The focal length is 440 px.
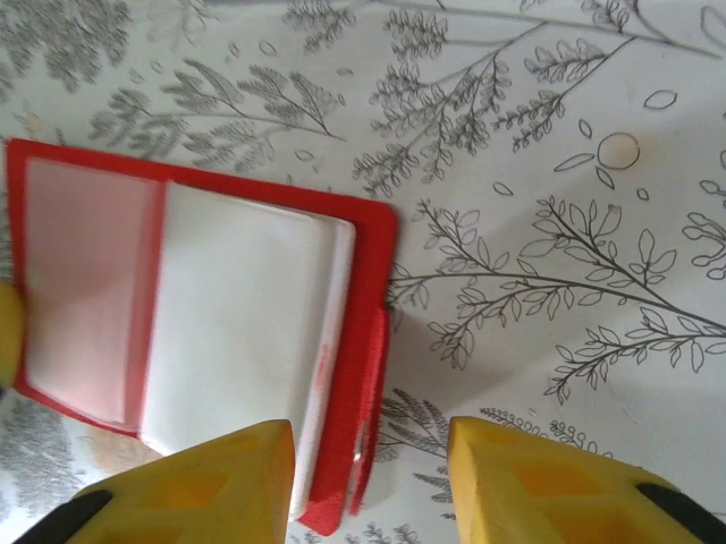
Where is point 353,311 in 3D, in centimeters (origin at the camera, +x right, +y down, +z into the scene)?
(-0.4, 1.2, 13.1)

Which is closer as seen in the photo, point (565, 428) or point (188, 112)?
point (565, 428)

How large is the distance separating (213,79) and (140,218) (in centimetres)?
5.4

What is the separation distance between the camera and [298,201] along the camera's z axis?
0.137 meters

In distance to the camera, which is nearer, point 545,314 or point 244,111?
point 545,314

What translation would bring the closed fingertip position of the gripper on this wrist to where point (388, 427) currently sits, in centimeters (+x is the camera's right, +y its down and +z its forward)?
(0.6, 1.2, 4.1)

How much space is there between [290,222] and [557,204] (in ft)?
0.242

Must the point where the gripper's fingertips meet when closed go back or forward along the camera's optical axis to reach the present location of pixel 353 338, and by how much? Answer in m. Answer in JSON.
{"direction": "forward", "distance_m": 0.039}

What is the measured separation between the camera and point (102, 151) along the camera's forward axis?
17.0cm

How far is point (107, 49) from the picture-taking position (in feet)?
0.548

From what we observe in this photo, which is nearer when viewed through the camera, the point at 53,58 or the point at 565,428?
the point at 565,428

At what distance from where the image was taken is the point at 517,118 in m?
0.114

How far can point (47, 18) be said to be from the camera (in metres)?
0.178

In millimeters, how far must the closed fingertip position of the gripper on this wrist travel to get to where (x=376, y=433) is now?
44

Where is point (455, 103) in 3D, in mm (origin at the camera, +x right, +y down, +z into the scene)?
(24, -45, 120)

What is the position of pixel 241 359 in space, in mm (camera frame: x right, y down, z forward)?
(-41, 29, 144)

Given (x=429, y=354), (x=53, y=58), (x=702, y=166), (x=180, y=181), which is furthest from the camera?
(x=53, y=58)

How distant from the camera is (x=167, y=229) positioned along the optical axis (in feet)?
0.499

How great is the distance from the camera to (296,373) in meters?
0.139

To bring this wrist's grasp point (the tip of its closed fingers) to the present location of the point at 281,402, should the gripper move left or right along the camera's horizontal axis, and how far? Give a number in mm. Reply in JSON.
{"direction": "left", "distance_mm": 28}

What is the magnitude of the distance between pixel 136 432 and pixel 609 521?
6.53 inches

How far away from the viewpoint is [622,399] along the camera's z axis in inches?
4.30

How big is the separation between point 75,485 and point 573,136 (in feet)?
0.784

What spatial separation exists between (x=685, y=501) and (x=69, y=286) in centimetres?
19.3

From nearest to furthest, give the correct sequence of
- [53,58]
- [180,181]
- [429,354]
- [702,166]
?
[702,166]
[429,354]
[180,181]
[53,58]

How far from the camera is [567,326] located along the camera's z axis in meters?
0.113

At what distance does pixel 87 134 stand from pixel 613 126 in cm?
18.5
